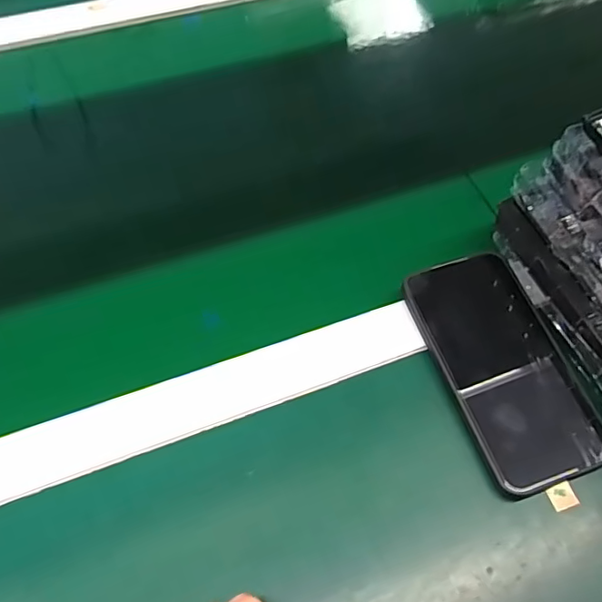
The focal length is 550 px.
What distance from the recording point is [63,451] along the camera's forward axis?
339mm

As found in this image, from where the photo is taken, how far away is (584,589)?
0.272 meters

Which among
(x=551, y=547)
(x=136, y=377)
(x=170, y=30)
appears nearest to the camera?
(x=551, y=547)

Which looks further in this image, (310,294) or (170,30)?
(170,30)

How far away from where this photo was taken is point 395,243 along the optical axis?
485mm

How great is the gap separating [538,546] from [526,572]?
17 mm

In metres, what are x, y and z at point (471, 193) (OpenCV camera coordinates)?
(0.141, -0.086, 0.455)

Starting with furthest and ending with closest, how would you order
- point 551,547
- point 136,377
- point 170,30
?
point 170,30 > point 136,377 > point 551,547

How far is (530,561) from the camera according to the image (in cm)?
28.1

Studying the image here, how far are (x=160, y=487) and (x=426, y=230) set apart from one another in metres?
0.296

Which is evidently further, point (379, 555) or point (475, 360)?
point (475, 360)

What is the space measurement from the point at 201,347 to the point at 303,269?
11.7 centimetres

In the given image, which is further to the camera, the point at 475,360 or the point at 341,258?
the point at 341,258

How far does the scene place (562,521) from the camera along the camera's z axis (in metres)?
0.293

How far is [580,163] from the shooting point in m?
0.339

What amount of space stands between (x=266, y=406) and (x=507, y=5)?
0.718 m

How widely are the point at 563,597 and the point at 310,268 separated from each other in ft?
1.097

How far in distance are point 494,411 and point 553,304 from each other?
83 millimetres

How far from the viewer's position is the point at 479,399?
0.325 metres

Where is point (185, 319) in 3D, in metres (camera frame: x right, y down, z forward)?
(-0.103, 0.020, 0.513)

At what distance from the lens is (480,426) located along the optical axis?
0.315m

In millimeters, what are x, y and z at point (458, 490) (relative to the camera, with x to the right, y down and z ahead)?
(93, 113, 307)

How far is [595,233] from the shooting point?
326mm
